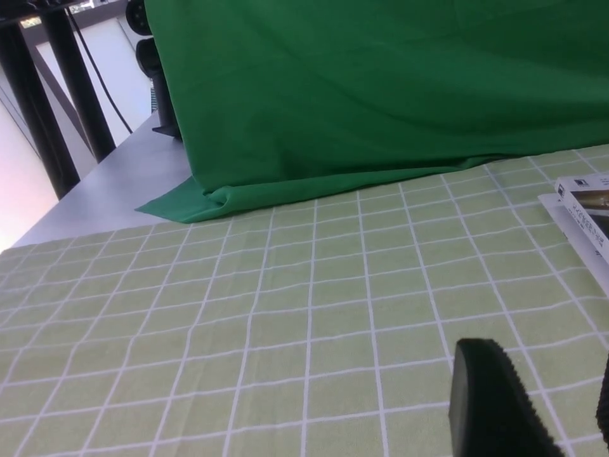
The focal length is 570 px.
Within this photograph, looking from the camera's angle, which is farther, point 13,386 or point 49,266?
point 49,266

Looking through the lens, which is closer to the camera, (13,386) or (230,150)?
(13,386)

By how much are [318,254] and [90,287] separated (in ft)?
0.759

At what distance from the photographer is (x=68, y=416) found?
0.407m

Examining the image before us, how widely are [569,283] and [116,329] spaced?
36.2cm

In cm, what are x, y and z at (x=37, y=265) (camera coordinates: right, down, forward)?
(-29.7, 4.2, 65.8)

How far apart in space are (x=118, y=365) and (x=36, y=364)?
7.9cm

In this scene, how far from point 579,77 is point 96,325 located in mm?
533

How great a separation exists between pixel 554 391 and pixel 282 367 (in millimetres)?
175

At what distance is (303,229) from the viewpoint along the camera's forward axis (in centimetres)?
57.6

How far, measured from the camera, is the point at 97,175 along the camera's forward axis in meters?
0.915

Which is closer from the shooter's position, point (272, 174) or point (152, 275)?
point (152, 275)

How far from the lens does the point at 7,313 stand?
0.571 metres

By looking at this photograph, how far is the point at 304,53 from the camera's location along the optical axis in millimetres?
595

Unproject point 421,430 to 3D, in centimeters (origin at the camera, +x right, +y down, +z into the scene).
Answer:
(6.6, 11.3, 31.7)

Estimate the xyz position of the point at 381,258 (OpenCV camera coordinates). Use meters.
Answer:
(0.067, 0.026, 0.491)

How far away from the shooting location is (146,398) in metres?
0.403

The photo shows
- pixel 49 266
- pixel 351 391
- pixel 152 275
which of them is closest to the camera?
pixel 351 391

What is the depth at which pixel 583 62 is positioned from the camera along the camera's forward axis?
0.584 meters

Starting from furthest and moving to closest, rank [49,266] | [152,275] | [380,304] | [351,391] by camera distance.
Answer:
[49,266] > [152,275] > [380,304] > [351,391]

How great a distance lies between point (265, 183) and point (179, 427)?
0.348m

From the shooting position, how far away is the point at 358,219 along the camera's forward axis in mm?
567

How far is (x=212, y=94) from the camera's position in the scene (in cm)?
62.9
